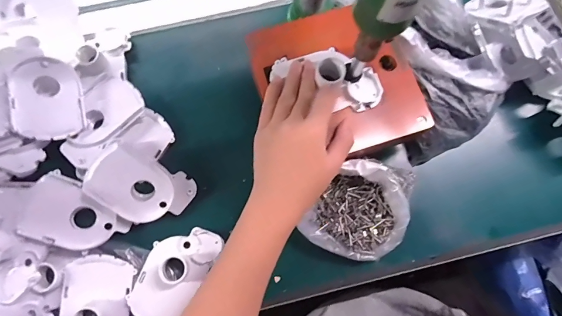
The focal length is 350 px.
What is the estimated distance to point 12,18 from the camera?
1.304 feet

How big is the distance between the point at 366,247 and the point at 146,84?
312 millimetres

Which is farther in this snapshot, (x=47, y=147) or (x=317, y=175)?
(x=47, y=147)

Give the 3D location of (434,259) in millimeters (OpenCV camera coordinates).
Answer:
(166, 110, 374)

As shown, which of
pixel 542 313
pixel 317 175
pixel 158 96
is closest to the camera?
pixel 317 175

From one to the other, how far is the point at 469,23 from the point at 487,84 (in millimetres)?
78

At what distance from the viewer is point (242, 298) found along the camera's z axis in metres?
0.308

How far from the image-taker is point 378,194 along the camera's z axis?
363 mm

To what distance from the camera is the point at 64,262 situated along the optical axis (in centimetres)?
35.2

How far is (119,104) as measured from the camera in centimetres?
38.9

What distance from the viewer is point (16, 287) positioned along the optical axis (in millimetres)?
330

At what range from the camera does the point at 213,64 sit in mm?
435

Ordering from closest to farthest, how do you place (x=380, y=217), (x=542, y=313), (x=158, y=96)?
(x=380, y=217), (x=158, y=96), (x=542, y=313)

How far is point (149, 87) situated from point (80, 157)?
0.362 feet

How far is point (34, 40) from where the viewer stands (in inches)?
15.49

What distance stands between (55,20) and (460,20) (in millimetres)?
478

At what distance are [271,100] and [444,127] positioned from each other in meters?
0.194

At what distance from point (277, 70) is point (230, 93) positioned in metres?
0.102

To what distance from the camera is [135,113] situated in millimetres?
384

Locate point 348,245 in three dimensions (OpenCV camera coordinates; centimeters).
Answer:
(6.9, 9.0, 35.7)

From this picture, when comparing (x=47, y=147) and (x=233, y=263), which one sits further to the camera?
(x=47, y=147)

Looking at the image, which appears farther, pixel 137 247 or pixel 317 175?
pixel 137 247

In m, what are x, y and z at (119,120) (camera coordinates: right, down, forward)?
(-0.179, -0.042, 0.385)
